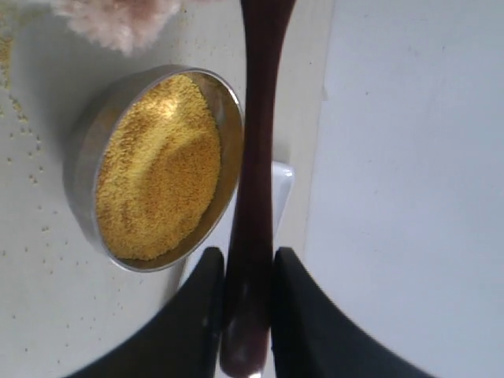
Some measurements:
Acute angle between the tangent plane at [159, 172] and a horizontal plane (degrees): 22 degrees
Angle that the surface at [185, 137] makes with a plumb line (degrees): 75 degrees
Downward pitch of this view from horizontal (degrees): 28 degrees
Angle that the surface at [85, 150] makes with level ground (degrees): 84 degrees
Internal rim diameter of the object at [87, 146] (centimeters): 13.4 cm
